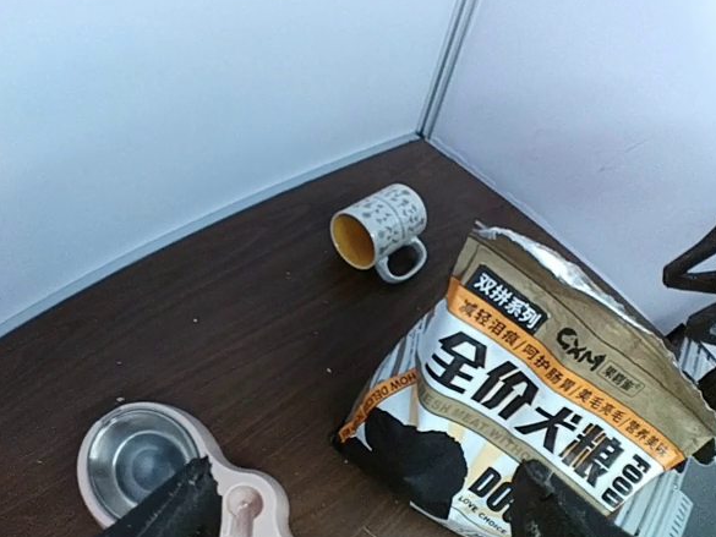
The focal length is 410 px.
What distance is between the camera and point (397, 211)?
0.562 meters

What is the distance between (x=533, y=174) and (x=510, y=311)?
24.36 inches

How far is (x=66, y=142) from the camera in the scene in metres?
0.374

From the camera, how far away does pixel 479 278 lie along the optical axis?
0.853 feet

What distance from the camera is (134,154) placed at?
1.494 ft

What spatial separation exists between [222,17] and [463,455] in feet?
1.724

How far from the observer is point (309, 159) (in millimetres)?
715

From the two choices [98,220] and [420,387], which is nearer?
[420,387]

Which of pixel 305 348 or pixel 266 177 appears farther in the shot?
pixel 266 177

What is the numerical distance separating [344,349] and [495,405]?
0.252 m

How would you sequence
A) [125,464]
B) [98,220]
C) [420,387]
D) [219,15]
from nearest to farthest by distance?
[420,387]
[125,464]
[219,15]
[98,220]

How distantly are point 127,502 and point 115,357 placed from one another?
7.08 inches

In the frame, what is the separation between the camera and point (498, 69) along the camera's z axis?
718 mm

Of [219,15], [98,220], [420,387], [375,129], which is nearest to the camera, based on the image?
[420,387]

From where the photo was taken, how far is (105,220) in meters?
0.481

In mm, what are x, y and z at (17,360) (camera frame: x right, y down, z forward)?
(-433, 115, 393)

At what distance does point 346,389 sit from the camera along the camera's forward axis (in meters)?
0.470

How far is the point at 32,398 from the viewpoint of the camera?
1.213 feet

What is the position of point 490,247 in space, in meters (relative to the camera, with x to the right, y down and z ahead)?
(0.081, -0.013, 0.245)

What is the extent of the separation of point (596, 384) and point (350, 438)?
226mm

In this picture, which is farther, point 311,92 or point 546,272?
point 311,92

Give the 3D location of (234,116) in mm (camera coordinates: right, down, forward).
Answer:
(-174, -213, 536)

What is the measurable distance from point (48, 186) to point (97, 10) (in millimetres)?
210
